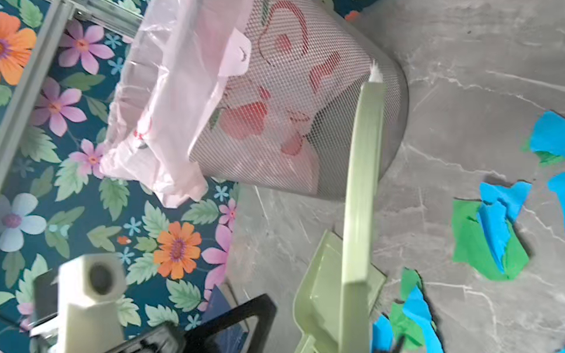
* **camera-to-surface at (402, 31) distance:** 517 mm.
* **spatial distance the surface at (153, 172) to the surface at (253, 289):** 367 mm.
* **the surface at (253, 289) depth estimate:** 687 mm.
